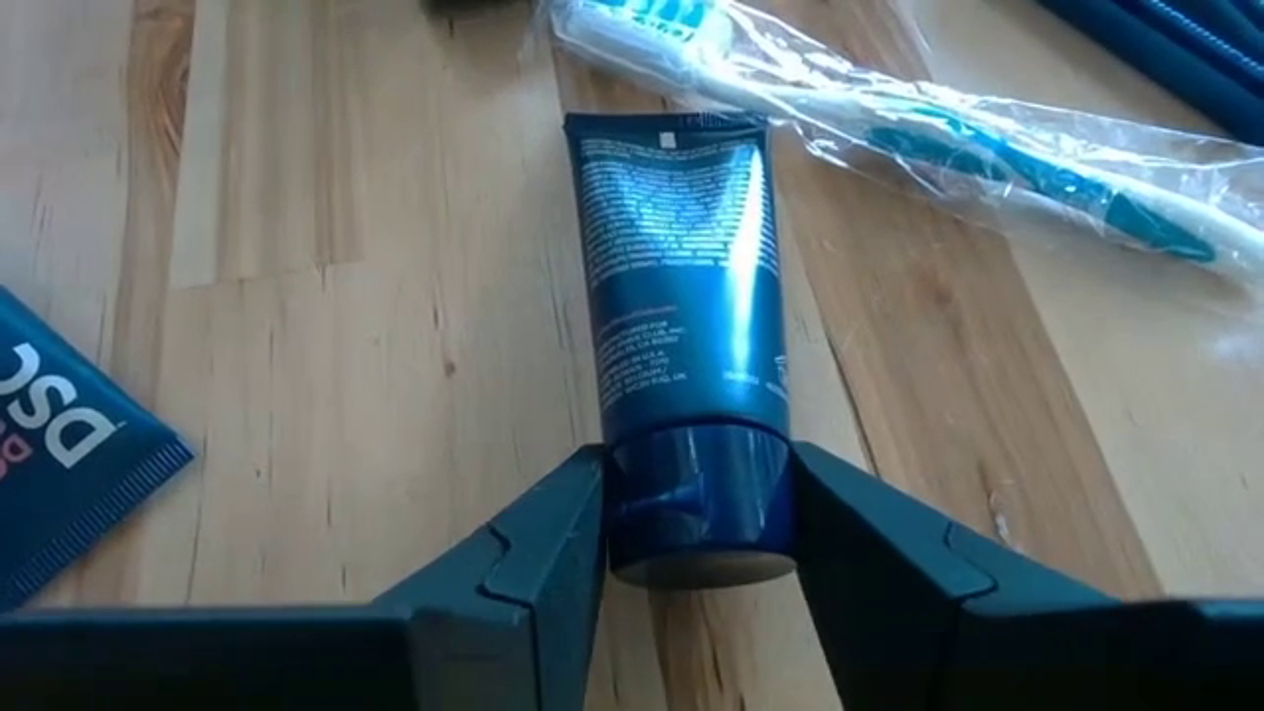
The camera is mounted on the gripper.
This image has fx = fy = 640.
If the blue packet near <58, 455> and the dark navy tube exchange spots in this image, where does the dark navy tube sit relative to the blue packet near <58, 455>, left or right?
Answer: left
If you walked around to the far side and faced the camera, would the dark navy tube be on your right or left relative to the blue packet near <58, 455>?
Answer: left
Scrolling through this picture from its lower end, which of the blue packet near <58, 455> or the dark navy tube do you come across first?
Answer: the blue packet
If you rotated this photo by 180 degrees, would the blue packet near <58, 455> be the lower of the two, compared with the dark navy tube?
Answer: no
